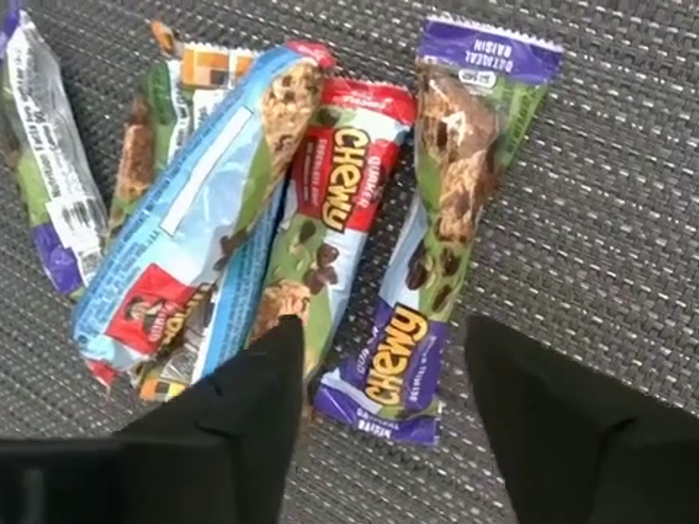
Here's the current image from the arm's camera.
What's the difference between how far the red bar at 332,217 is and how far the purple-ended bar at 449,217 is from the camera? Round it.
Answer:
2 cm
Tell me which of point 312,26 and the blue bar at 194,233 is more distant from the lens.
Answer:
Point 312,26
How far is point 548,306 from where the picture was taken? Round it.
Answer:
15 cm
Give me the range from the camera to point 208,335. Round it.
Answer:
16 cm
